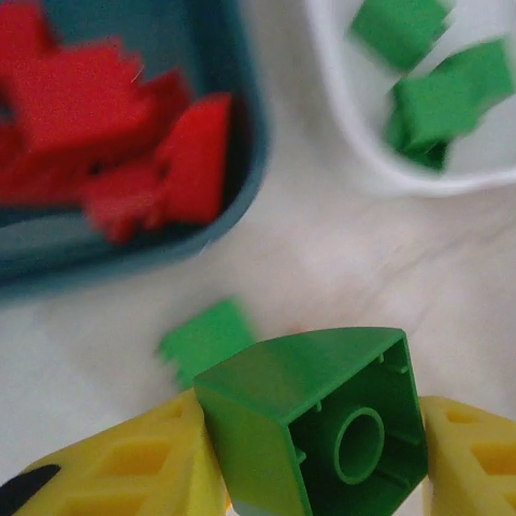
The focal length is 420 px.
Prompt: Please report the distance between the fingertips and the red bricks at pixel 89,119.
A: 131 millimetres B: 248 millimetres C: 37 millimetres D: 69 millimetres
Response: A

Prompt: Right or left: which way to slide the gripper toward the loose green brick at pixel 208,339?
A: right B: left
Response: B

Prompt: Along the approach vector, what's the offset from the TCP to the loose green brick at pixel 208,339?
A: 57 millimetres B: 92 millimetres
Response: B

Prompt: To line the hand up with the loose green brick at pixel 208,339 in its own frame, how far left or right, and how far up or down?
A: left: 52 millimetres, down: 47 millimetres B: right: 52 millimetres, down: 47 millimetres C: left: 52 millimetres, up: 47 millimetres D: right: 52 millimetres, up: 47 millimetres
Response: A

